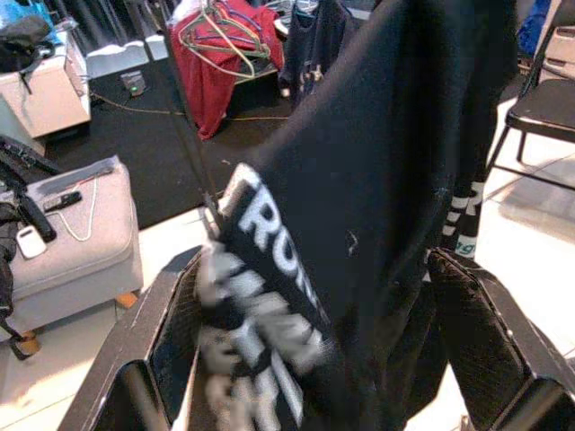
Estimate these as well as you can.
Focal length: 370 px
### Estimate the true distance between point column 136, row 365 and point column 116, row 347. [millimetres]
5

### Which is the more faraway one, point column 212, row 303 or point column 136, row 365?
point column 212, row 303

### please estimate depth for point column 515, row 378
[millimetres]
68

### Find which of point column 116, row 347 and point column 460, row 292 lies farther from the camera.
point column 460, row 292

### What's the depth to point column 470, row 384? [millimetres]
83

### What distance separates point column 308, row 312 from the camera? [millimetres]
91

